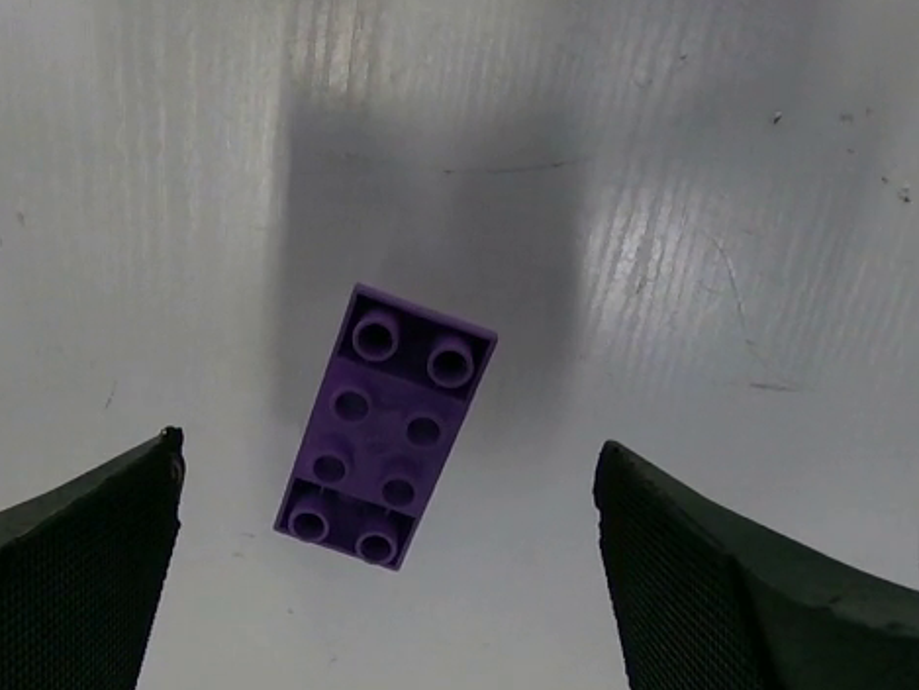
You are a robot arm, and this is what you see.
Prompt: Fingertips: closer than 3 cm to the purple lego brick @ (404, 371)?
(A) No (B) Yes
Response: (B)

